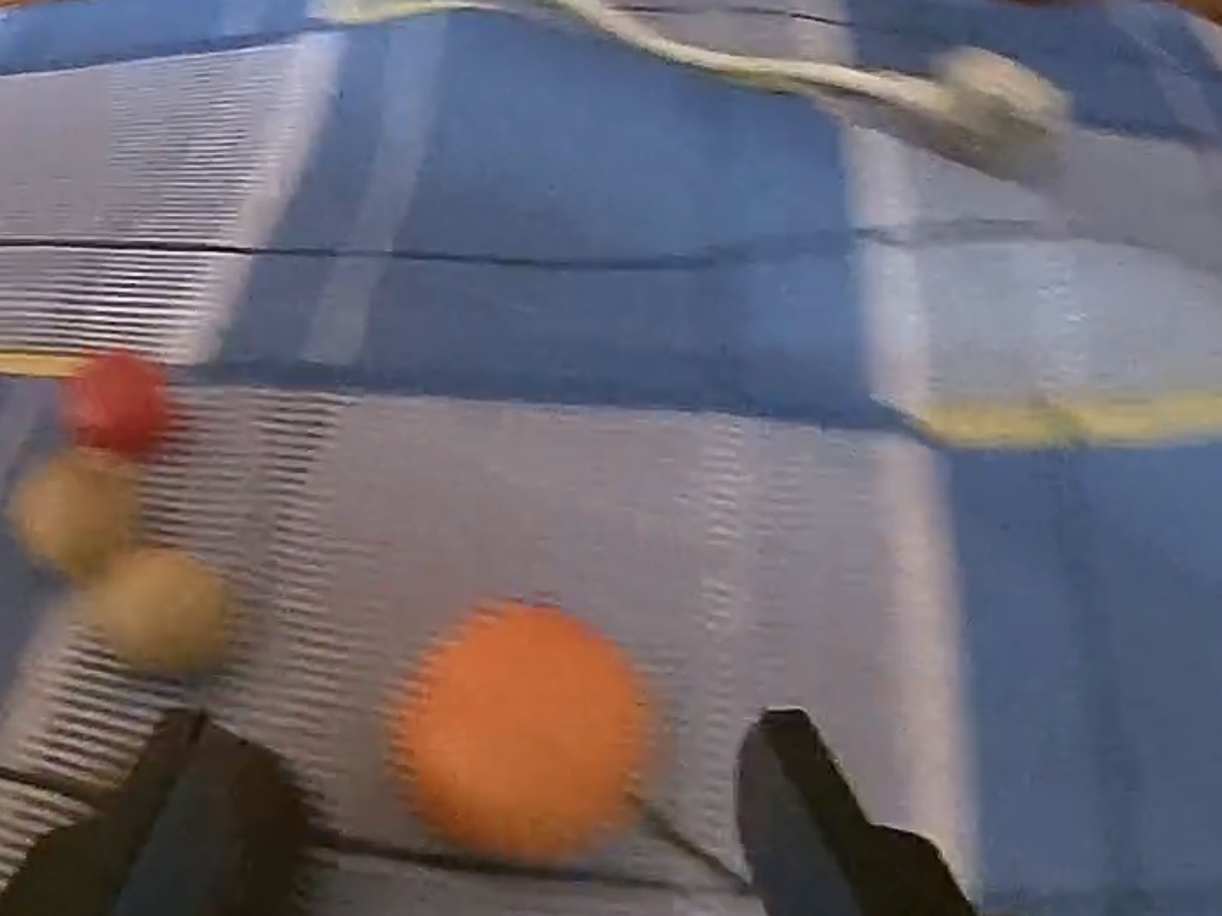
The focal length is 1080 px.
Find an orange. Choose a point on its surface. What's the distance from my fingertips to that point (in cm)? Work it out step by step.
Where the fingertips would meet: pixel (490, 736), depth ≈ 12.9 cm
Orange: pixel (519, 723), depth ≈ 15.4 cm
Forward = object depth − fingertip depth = 15.4 − 12.9 = 2.5 cm
Right of the fingertips ≈ 0.4 cm
Down from the fingertips ≈ 0.5 cm
Total distance = √(forward² + right² + down²) = √(2.5² + 0.4² + 0.5²) = 2.6 cm
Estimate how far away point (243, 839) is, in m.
0.147
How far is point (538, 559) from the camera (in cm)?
21.2
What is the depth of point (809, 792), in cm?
9.5
